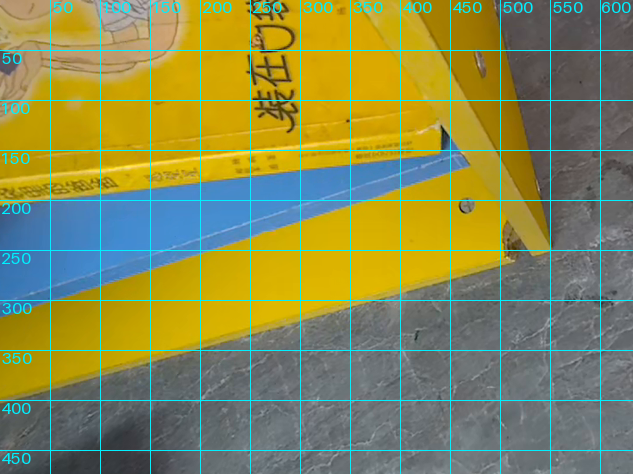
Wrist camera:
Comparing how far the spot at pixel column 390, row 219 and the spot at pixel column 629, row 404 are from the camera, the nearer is the spot at pixel column 629, row 404.
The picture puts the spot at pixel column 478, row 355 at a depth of 12.7in.
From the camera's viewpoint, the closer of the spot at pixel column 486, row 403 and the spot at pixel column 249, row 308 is the spot at pixel column 486, row 403.
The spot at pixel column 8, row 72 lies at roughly 9.1in from the camera.
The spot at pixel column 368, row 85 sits 8.5in from the camera.
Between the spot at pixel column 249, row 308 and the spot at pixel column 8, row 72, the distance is 8.1in.
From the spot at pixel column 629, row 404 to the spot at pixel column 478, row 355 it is 3.3in.
